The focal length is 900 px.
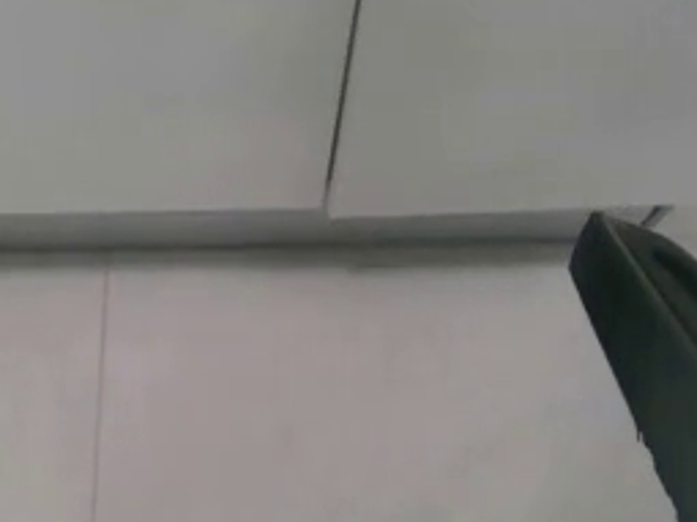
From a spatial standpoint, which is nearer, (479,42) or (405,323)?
(479,42)

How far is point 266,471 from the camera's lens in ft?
2.699

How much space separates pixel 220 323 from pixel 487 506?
0.313m

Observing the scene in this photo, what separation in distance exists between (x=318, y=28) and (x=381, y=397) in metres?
0.364

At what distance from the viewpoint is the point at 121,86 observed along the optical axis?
29.24 inches

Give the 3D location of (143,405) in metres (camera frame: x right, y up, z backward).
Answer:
(-0.199, -0.140, -0.842)

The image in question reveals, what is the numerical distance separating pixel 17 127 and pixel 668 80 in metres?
0.573

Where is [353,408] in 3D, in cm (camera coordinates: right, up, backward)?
(0.1, -14.4, -88.4)

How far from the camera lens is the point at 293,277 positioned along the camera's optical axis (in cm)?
98.0

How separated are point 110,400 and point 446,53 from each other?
439mm

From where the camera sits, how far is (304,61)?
2.501ft

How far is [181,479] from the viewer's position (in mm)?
800

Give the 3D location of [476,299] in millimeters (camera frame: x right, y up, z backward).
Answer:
(132, -42, -1007)

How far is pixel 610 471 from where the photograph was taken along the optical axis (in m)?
0.894

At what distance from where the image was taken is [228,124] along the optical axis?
79.7 centimetres

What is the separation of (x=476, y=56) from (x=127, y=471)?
477 mm

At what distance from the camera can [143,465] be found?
801 mm

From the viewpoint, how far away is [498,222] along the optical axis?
104.0 cm

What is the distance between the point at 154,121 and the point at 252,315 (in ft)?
0.822
